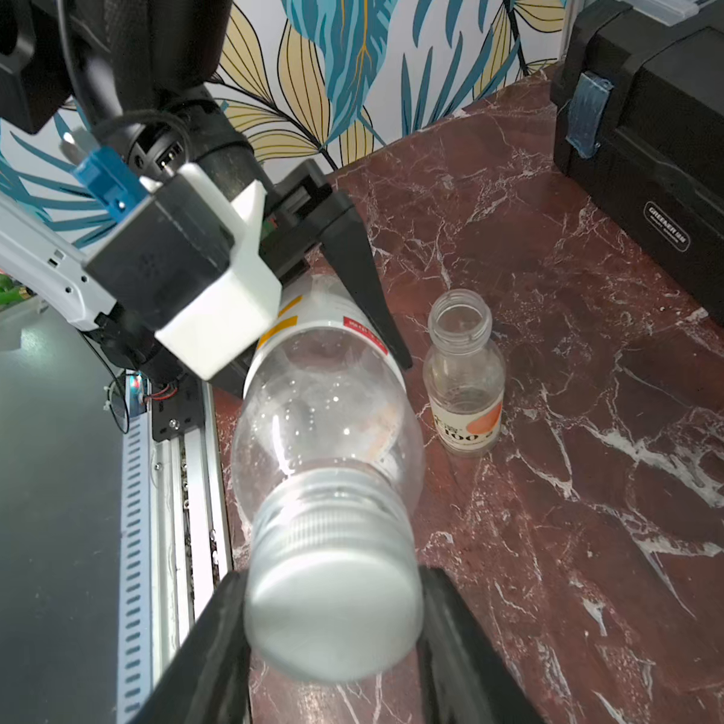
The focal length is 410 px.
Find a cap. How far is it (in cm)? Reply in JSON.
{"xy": [333, 612], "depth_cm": 8.1}
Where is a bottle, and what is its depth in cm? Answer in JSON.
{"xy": [462, 363], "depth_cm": 28.7}
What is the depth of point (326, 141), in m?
0.724
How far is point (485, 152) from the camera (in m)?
0.617
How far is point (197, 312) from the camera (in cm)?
11.4
